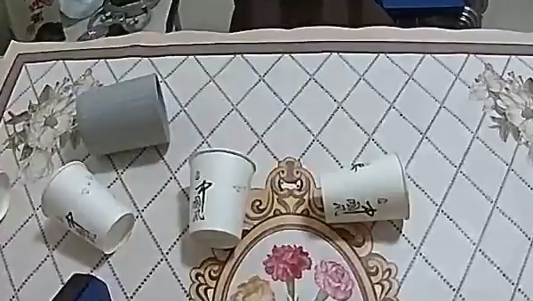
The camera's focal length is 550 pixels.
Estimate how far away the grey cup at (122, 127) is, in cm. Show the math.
Actual size ≈ 8.3 cm
Opposite edges: (112, 83), (128, 153)
Apparent size = sqrt((128 - 112)^2 + (153 - 83)^2) = 72 px
Distance = focal length * actual size / apparent size = 550 * 8.3 / 72 = 63.4 cm
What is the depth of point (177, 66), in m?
0.738
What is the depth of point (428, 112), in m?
0.709
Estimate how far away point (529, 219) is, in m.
0.606
